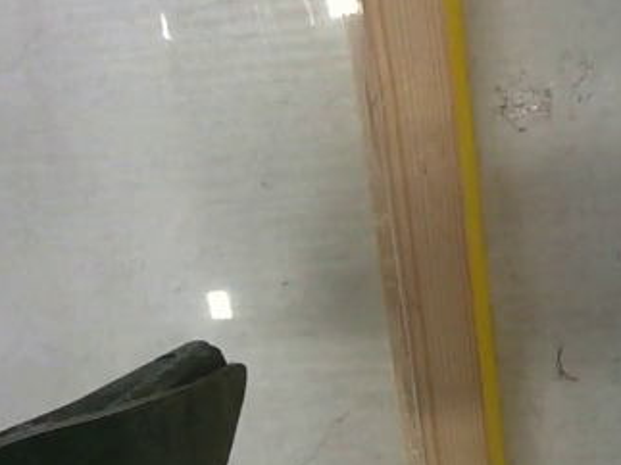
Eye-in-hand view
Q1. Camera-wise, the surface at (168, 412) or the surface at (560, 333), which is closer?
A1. the surface at (168, 412)

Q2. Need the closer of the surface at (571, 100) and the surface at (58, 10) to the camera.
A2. the surface at (571, 100)

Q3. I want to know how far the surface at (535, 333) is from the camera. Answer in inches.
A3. roughly 7 in

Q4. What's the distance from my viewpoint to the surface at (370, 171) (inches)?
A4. roughly 7 in

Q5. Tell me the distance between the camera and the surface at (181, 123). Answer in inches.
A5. roughly 7 in

